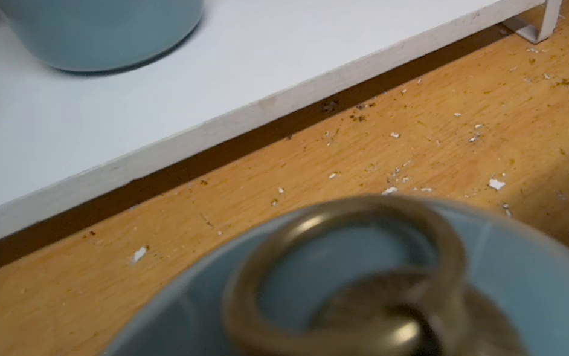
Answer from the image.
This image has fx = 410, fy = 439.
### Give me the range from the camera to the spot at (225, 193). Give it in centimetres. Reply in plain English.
Relative to the camera, the spot at (225, 193) sits at a depth of 18.3 centimetres.

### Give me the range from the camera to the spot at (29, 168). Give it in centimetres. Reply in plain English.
Relative to the camera, the spot at (29, 168) sits at a depth of 15.9 centimetres.

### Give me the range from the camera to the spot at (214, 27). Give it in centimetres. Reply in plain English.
Relative to the camera, the spot at (214, 27) sits at a depth of 19.8 centimetres.

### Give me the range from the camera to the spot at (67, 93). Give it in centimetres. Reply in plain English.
Relative to the camera, the spot at (67, 93) sits at a depth of 18.3 centimetres.

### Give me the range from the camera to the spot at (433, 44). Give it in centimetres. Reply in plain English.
Relative to the camera, the spot at (433, 44) sits at a depth of 17.6 centimetres.

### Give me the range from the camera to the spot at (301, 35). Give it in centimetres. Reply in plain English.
Relative to the camera, the spot at (301, 35) sits at a depth of 18.2 centimetres.

